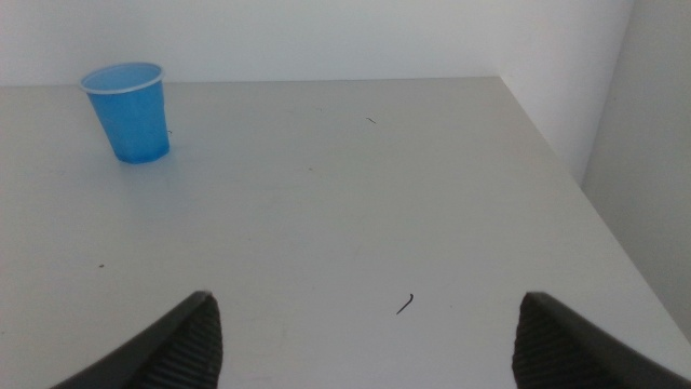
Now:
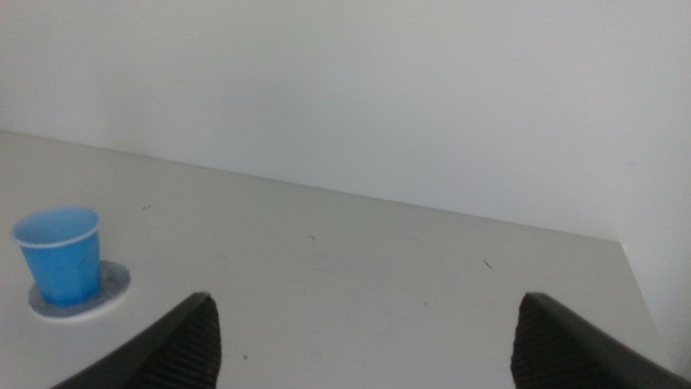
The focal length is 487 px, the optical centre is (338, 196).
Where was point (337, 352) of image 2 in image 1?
[208, 230]
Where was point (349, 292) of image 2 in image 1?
[215, 173]
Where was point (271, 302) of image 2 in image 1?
[122, 201]
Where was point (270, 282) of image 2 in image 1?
[119, 183]
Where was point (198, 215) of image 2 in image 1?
[19, 138]
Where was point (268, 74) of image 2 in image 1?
out of view
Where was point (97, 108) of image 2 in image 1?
out of view
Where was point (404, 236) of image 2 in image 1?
[271, 111]
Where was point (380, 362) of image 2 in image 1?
[259, 227]
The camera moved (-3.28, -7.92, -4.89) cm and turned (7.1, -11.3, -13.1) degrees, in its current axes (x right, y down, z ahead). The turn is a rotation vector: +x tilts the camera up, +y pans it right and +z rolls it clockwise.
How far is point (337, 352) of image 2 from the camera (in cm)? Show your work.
Match in image 1: (208, 230)
Lens distortion: small
Corrected for the turn = (208, 230) rotated by (-7.1, 11.3, 13.1) degrees = (294, 270)
Shift in y = 270 - 352 = -82 px
Pixels from centre = 270 - 196 = 74 px
Depth = (focal length * move down - pixels from centre * move ahead) / shift = (487 * (-7.92) - 74 * (-4.89)) / (-82) = (-3857.04 - (-361.86)) / (-82) = -3495.18 / (-82) = 42.6 cm
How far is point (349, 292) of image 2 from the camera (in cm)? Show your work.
Match in image 1: (215, 173)
Lens distortion: small
Corrected for the turn = (215, 173) rotated by (-7.1, 11.3, 13.1) degrees = (314, 217)
Shift in y = 217 - 292 = -75 px
Pixels from centre = 217 - 196 = 21 px
Depth = (focal length * move down - pixels from centre * move ahead) / shift = (487 * (-7.92) - 21 * (-4.89)) / (-75) = (-3857.04 - (-102.69)) / (-75) = -3754.35 / (-75) = 50.1 cm
